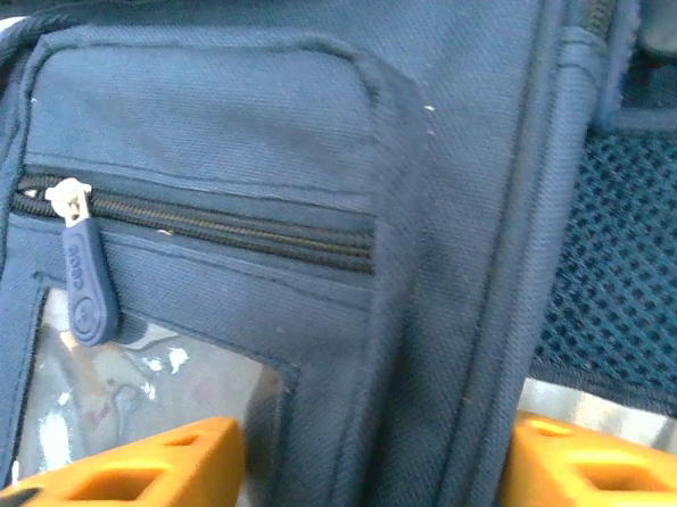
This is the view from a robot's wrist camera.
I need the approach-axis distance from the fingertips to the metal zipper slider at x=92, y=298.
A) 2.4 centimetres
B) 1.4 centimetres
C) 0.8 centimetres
A)
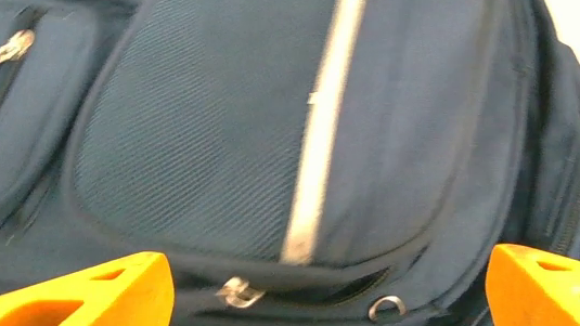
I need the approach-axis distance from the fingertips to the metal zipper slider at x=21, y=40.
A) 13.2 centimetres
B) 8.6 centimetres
A)
